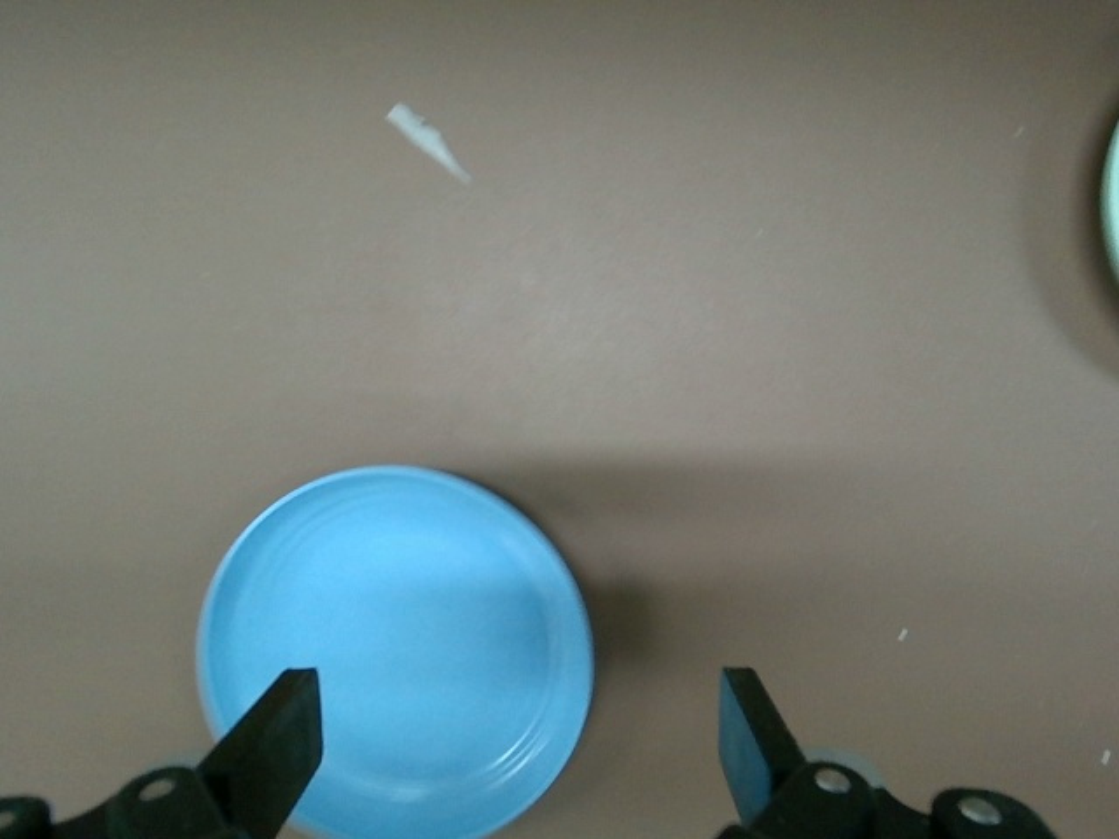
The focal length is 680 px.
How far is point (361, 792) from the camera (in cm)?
35.4
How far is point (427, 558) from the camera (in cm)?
34.8
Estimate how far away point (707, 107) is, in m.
0.337
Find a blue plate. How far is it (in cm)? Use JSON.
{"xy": [397, 581], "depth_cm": 35.0}
